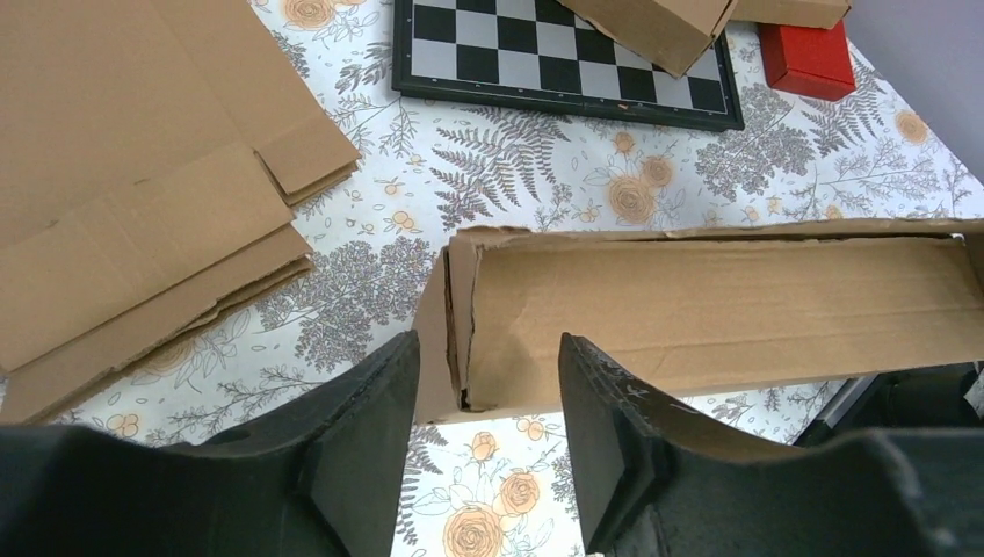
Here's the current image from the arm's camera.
Query: Going 50 cm along the direction the fingers point: short of the black-and-white checkered board seen at <507, 52> still?
Result: no
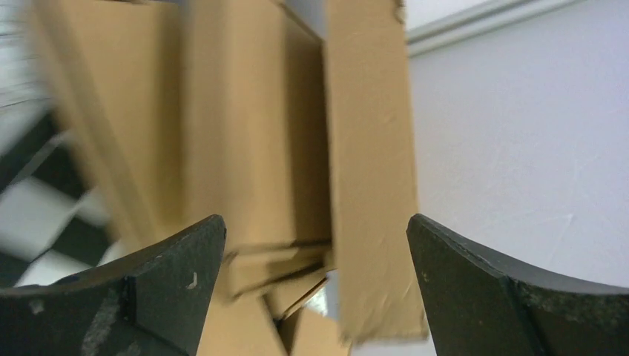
Query: Going 1 cm along the direction the fingers point: short of the black-and-white checkered board seen at <56, 242> still?
Result: yes
